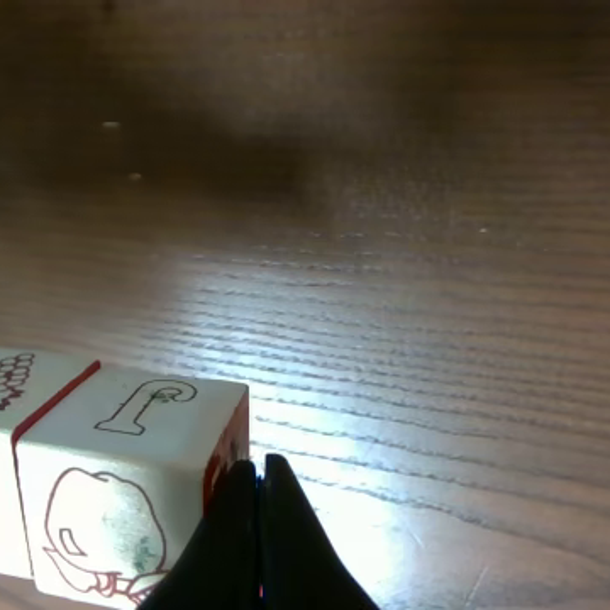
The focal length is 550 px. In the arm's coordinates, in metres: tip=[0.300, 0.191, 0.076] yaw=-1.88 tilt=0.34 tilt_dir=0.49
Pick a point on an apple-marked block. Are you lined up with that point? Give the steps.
Apple-marked block: at (126, 454)
Where the gripper would land: (311, 360)
Offset right in the picture ~ -0.014 m
Offset up in the picture ~ 0.014 m (as if seen from straight overhead; perspective puts the point's pixel below the landing spot)
Picture right, in the arm's axes = (cos(yaw), sin(yaw)) = (cos(-1.88), sin(-1.88)) = (-0.304, -0.953)
Picture up, in the arm's axes = (-sin(yaw), cos(yaw)) = (0.953, -0.304)
Move = offset right * picture right + offset up * picture up = -0.014 * (-0.304, -0.953) + 0.014 * (0.953, -0.304) = (0.018, 0.009) m
Target = tip + move = (0.300, 0.191) + (0.018, 0.009) = (0.318, 0.200) m
Distance to move = sqrt(0.018**2 + 0.009**2) = 0.02012 m
Lined up (within 0.02 m)? 0.02012 >= 0.02, so no
